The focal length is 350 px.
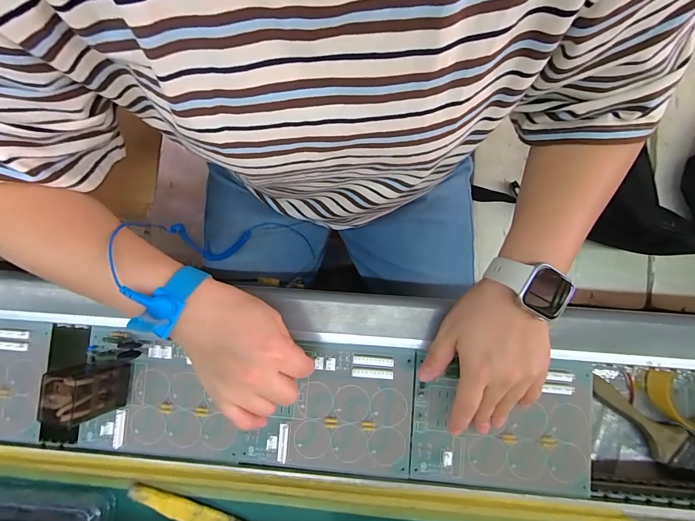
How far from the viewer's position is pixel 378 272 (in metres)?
0.52

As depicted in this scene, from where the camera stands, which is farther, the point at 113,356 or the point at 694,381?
the point at 694,381

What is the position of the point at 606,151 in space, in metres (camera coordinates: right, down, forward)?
(0.210, -0.089, 0.282)

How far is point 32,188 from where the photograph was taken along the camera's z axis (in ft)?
0.85

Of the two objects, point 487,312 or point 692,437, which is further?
point 692,437

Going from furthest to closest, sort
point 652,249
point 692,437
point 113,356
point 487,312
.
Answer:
point 652,249 > point 692,437 > point 113,356 > point 487,312

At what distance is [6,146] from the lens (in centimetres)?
23.4

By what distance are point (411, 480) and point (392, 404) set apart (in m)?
0.07

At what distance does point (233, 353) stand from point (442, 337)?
0.17 metres

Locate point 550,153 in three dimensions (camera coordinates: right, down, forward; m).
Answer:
(0.183, -0.097, 0.312)

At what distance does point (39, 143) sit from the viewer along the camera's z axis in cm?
25.2

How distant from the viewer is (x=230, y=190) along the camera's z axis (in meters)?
0.49

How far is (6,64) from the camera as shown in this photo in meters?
0.20

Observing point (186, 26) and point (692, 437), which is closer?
point (186, 26)

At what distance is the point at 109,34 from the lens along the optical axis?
0.19 metres

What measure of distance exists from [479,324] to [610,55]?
0.659 feet

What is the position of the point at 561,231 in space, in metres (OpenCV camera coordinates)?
(0.171, -0.023, 0.276)

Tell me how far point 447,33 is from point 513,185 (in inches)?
16.65

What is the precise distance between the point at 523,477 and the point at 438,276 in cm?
24.2

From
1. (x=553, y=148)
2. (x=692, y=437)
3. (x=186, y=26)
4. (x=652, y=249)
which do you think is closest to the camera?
(x=186, y=26)

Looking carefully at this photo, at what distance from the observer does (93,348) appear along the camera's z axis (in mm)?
354

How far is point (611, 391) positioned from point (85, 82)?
0.57 metres

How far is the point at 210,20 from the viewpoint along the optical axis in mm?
182
